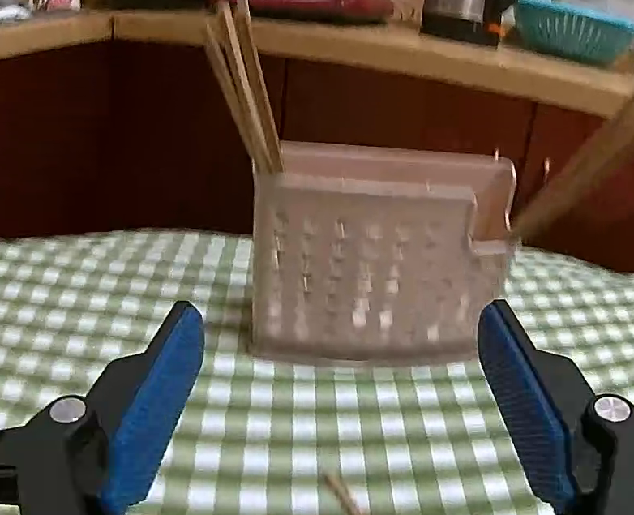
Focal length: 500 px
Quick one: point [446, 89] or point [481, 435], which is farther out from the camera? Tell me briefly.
Point [446, 89], by depth.
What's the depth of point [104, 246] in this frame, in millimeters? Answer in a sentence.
It's 482 mm away.
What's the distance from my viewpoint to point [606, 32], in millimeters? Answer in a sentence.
It's 740 mm away.
